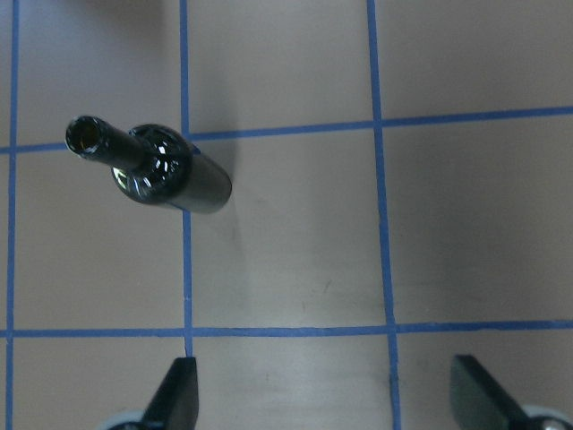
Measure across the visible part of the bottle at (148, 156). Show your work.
Real size ≈ 6.7 cm
Opposite edges: (141, 202), (154, 125)
Size in pixels = √((154 − 141)² + (202 − 125)²) = 78 px
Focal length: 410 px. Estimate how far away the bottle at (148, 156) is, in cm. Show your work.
Depth = focal length × real size ÷ size in pixels = 410 × 6.7 ÷ 78 = 35.2 cm
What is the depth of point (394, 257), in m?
0.485
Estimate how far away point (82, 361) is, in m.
0.516
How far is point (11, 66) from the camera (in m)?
0.563
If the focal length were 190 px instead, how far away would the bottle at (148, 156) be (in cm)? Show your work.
Depth = focal length × real size ÷ size in pixels = 190 × 6.7 ÷ 78 = 16.3 cm
